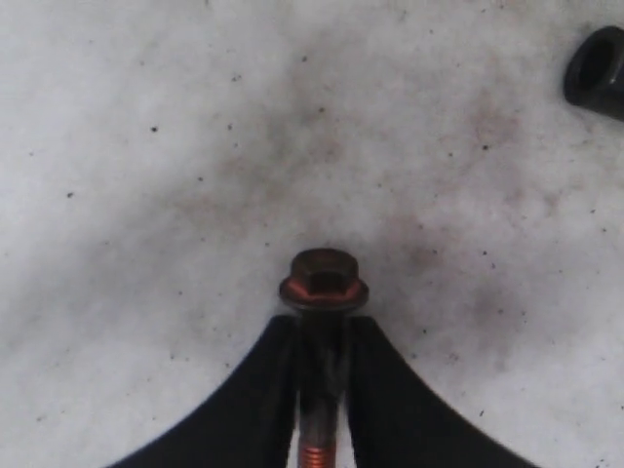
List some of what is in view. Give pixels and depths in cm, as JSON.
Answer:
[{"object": "bolt", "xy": [324, 285], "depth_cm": 10.6}]

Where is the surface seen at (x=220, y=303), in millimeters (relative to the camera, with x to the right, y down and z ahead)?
(-22, 22, 115)

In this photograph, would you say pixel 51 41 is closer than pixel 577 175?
Yes

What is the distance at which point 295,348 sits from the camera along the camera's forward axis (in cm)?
10.5

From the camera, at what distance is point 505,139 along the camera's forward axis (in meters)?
0.116

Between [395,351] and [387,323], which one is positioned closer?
[395,351]

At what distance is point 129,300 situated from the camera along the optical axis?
11.2 centimetres

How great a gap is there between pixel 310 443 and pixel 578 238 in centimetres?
8.4

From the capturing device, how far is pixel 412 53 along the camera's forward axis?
10.8cm

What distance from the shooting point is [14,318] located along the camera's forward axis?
110 millimetres

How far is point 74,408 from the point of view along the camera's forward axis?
11.6cm

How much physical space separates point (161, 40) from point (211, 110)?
0.017 meters

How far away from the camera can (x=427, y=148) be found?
0.114 m

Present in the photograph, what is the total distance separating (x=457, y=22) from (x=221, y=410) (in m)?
0.093

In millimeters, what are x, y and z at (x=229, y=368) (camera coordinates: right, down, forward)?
(-21, 38, 119)

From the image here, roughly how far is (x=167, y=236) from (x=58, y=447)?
59 mm

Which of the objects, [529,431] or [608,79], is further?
[529,431]

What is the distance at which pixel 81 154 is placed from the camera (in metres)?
0.104
